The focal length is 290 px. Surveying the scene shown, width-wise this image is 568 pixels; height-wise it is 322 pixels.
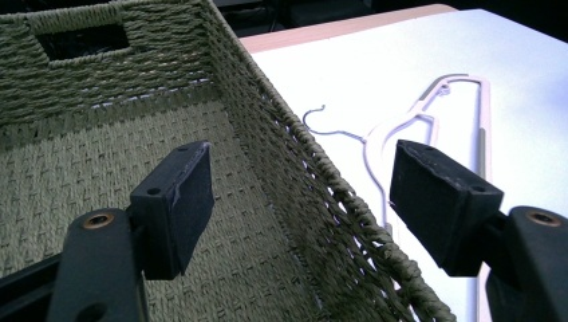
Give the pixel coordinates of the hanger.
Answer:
[395, 126]

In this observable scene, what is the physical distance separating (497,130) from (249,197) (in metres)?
0.319

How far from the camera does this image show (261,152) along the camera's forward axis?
0.253 metres

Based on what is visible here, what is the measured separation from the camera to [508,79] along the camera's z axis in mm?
440

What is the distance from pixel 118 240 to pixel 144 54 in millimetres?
330

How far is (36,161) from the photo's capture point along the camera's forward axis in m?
0.294

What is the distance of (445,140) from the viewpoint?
0.343m

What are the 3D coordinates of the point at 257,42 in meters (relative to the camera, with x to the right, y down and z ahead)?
(-0.047, -0.211, 0.515)

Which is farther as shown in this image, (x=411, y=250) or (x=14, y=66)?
(x=14, y=66)

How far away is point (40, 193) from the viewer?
0.268m

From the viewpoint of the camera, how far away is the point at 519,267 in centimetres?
5.8

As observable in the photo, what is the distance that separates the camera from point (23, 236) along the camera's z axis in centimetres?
24.0

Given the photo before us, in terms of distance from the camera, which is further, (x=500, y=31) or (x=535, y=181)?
(x=500, y=31)

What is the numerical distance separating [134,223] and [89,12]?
1.022ft

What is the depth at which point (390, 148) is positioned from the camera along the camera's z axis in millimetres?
332

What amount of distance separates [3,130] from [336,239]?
0.383m

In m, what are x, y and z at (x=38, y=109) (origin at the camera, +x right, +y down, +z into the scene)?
(-0.277, -0.058, 0.324)
